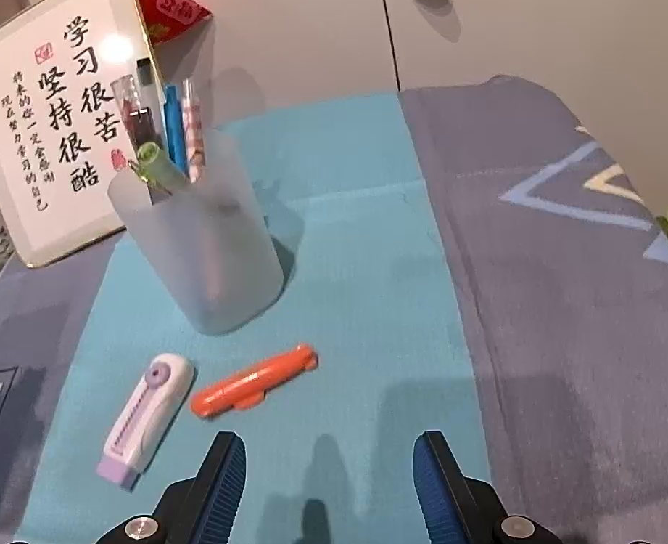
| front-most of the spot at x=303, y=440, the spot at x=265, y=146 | spot at x=303, y=440 |
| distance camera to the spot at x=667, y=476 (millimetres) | 139 |
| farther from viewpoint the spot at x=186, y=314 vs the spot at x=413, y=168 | spot at x=413, y=168 |
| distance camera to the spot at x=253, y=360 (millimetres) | 235 |
